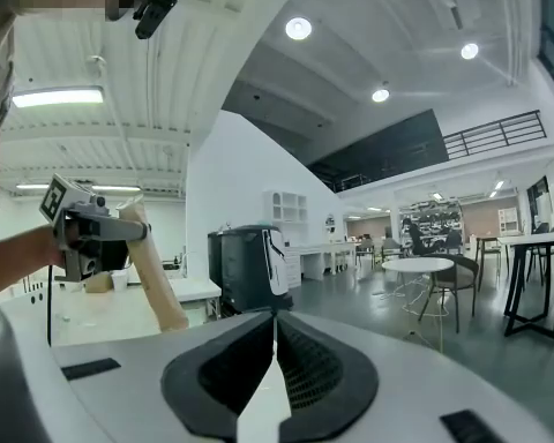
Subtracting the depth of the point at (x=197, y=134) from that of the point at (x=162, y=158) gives 0.94 meters.
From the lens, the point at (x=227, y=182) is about 3.08 meters away.
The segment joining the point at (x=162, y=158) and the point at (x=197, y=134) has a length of 1.58 meters.
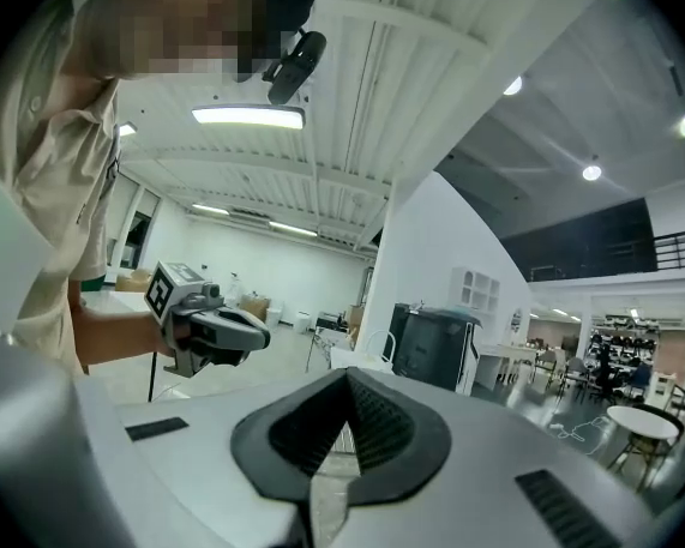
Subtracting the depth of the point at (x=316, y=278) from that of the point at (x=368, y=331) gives -3.58 meters.
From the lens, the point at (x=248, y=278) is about 5.12 meters away.
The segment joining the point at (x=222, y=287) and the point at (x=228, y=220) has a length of 2.11 meters.
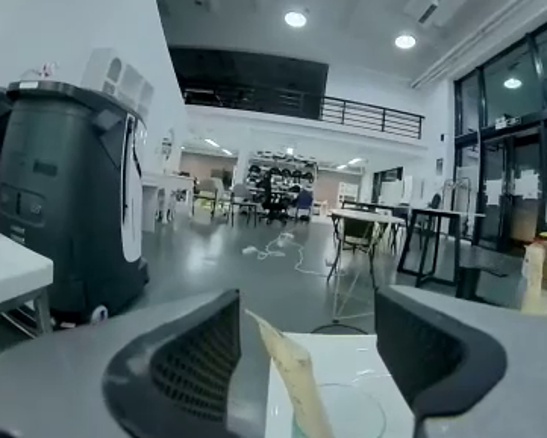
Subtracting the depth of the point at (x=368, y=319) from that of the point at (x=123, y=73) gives 0.68 meters.
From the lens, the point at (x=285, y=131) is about 6.14 meters away.
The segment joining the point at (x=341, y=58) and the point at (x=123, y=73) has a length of 6.27 meters.
